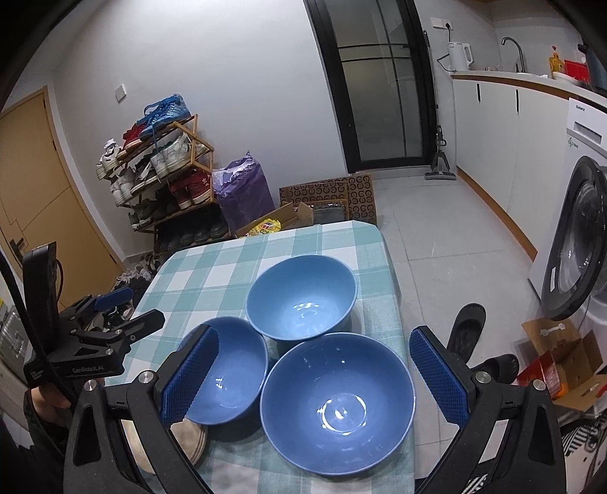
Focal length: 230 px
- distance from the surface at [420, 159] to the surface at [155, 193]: 1.908 m
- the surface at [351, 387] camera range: 0.276 m
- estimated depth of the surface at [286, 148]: 1.055 m
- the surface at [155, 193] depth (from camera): 1.099 m
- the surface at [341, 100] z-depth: 1.369 m
